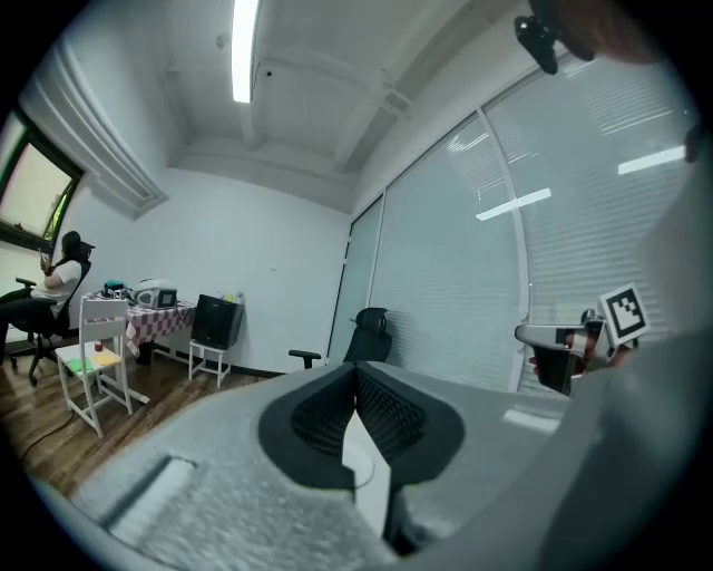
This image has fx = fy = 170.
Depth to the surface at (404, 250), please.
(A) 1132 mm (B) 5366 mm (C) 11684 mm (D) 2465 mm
A
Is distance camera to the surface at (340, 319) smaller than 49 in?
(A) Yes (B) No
B
